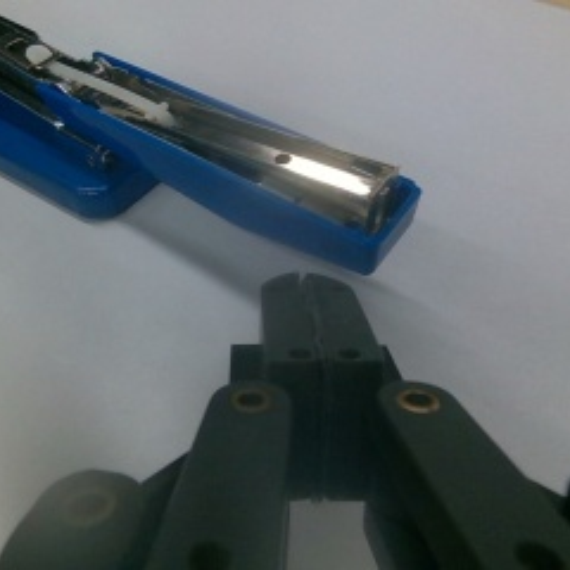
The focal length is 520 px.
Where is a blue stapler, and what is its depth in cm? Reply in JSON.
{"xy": [86, 127], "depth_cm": 15.3}
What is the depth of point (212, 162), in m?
0.13
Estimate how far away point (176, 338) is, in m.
0.14
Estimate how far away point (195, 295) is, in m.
0.15
